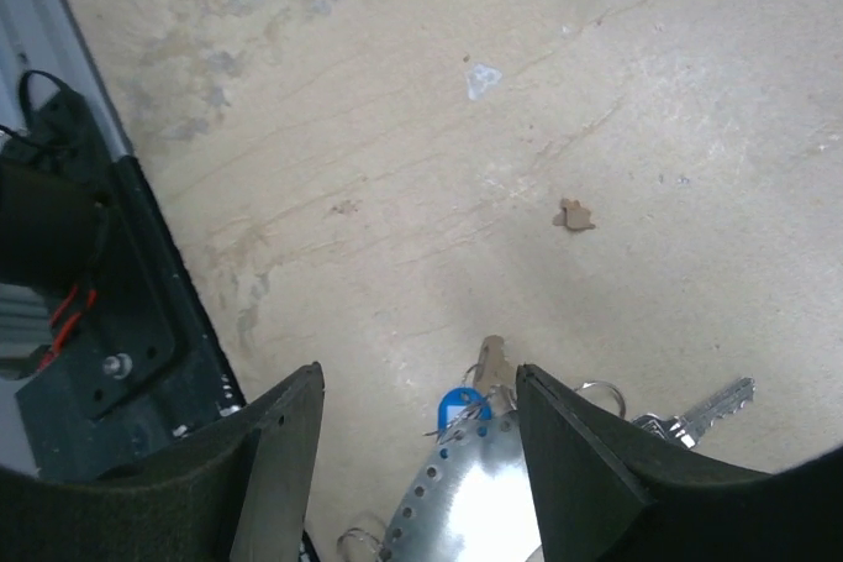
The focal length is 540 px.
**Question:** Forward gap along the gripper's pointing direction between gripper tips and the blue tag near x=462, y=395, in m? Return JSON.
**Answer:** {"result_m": 0.045}

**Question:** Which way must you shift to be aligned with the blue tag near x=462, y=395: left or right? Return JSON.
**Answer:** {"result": "right"}

